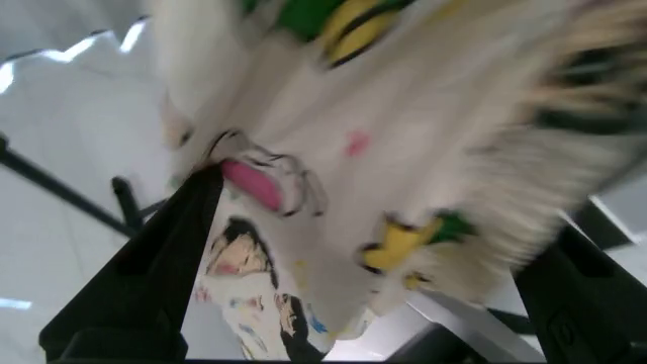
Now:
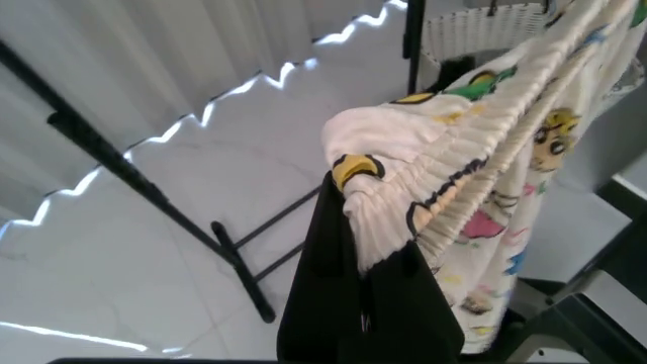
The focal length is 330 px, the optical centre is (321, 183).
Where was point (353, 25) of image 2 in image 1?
out of view
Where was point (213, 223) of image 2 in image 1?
[115, 179]
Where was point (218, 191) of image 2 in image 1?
[131, 139]
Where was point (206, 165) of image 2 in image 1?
[120, 102]
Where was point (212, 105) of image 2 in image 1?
[142, 27]
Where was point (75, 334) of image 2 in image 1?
out of view
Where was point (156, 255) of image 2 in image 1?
[27, 210]
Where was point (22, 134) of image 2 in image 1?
out of view
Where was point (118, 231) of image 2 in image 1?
out of view
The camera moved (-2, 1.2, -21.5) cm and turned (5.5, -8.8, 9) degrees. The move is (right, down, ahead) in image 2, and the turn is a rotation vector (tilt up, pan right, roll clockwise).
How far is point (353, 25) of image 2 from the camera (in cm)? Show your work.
Same point in image 1: out of view, so can't triangulate
Depth by eye: about 166.9 cm
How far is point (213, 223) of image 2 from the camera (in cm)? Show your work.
Same point in image 1: (115, 179)
Lens distortion: small
Corrected for the turn = (115, 179) rotated by (-5.5, 8.8, -9) degrees = (182, 236)
Disparity in x = 182 - 213 = -31 px
Pixels from centre = 182 - 321 = -139 px
Depth = (focal length * move right - pixels from centre * move ahead) / disparity = (330 * (-2) - (-139) * (-21.5)) / (-31) = (-660 - 2988.5) / (-31) = -3648.5 / (-31) = 117.7 cm
